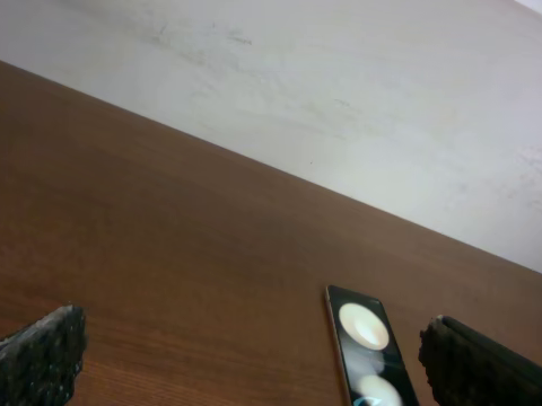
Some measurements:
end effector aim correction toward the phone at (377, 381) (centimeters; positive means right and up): 10, -21
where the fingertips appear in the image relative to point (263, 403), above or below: above
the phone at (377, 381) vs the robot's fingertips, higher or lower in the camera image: lower
